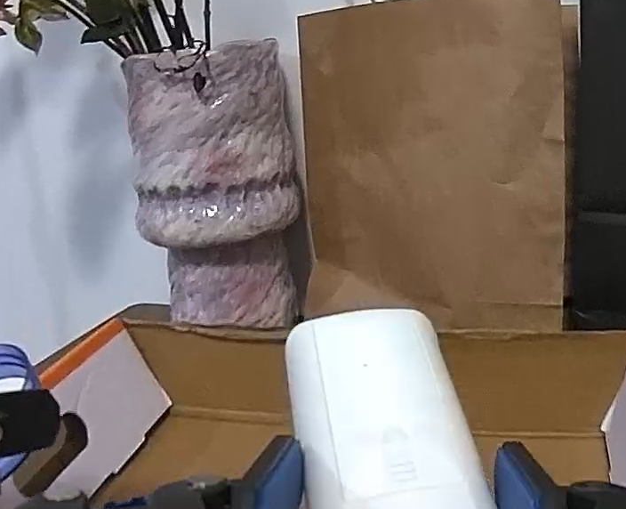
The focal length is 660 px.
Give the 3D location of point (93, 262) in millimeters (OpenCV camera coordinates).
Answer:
(-249, 6, 723)

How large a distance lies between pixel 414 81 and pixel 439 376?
1.085ft

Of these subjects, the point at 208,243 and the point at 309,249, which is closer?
the point at 208,243

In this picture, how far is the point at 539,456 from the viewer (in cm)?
34.7

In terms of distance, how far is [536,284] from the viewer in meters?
0.432

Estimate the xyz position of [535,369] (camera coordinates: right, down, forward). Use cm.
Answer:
(12.5, 6.5, 35.5)

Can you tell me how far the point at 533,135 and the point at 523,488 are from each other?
1.159 ft

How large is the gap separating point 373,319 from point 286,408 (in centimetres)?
25.1

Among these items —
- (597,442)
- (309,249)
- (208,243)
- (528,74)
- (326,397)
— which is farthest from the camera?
(309,249)

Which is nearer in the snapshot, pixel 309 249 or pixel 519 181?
pixel 519 181

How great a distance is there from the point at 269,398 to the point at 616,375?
0.213 m

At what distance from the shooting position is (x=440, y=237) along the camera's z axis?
45.6 centimetres

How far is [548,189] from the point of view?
42.1cm

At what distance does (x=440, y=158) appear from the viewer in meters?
0.447

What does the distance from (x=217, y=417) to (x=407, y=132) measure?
0.235 m

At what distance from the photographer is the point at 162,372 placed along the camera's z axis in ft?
1.411

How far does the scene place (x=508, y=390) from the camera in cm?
36.4

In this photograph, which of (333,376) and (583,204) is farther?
(583,204)

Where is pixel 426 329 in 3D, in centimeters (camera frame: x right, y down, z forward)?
(3.0, 2.0, 17.5)

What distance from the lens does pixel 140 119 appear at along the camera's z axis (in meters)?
0.476

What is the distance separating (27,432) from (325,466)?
87mm

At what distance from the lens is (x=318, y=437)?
0.144m

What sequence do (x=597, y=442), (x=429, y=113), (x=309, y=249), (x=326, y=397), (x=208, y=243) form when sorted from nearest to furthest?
1. (x=326, y=397)
2. (x=597, y=442)
3. (x=429, y=113)
4. (x=208, y=243)
5. (x=309, y=249)
